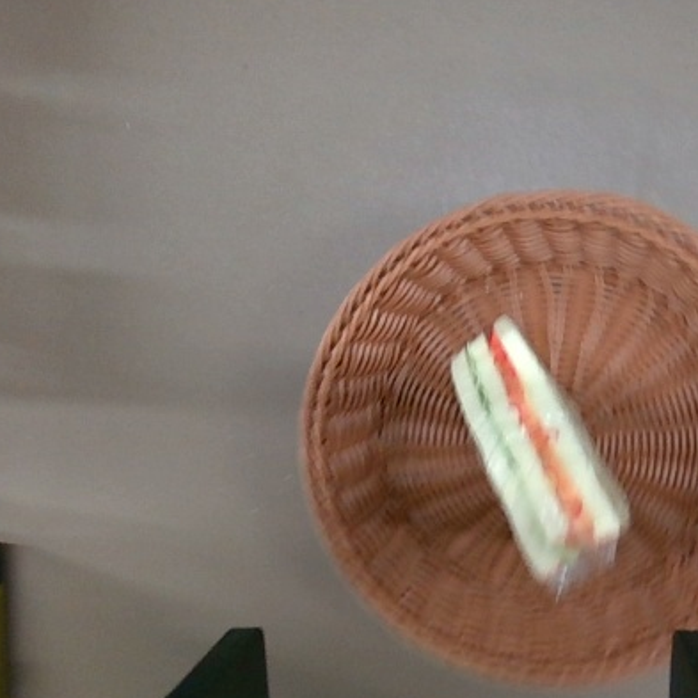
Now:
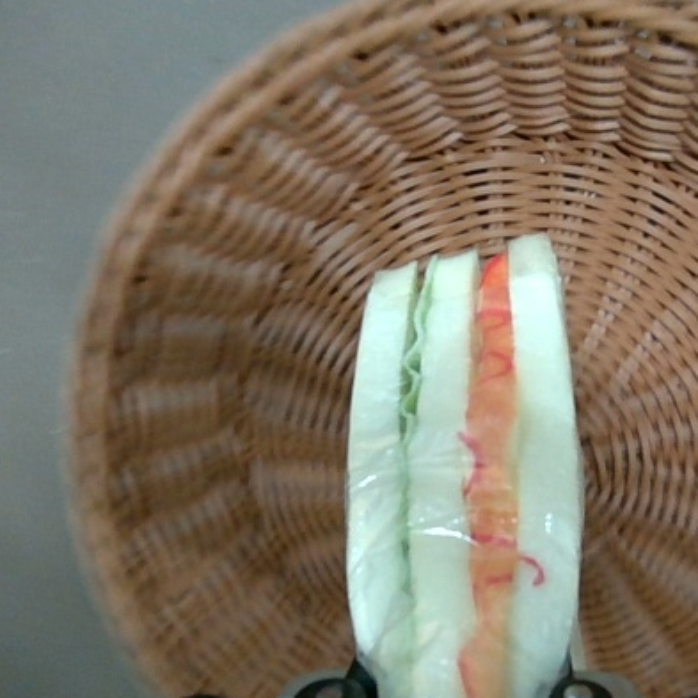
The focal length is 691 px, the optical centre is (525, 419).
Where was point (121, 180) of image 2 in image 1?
[278, 394]
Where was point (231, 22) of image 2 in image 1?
[300, 289]
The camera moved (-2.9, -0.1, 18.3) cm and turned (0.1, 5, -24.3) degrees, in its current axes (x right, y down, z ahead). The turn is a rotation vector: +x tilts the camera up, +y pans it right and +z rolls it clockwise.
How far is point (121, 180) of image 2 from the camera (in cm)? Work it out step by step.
Same point in image 1: (278, 394)
Lens distortion: small
Corrected for the turn = (278, 394) rotated by (-0.1, -5, 24.3) degrees = (243, 279)
Disparity in x = 243 - 121 = 122 px
Pixels from centre = 243 - 525 = -282 px
Depth = (focal length * move right - pixels from centre * move ahead) / disparity = (691 * (-2.9) - (-282) * 18.3) / 122 = (-2003.9 - (-5160.6)) / 122 = 3156.7 / 122 = 25.9 cm
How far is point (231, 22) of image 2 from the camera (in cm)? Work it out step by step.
Same point in image 1: (300, 289)
Lens distortion: small
Corrected for the turn = (300, 289) rotated by (-0.1, -5, 24.3) degrees = (310, 190)
Disparity in y = 190 - 22 = 168 px
Pixels from centre = 190 - 419 = -229 px
Depth = (focal length * move down - pixels from centre * move ahead) / disparity = (691 * (-0.1) - (-229) * 18.3) / 168 = (-69.1 - (-4190.7)) / 168 = 4121.6 / 168 = 24.5 cm
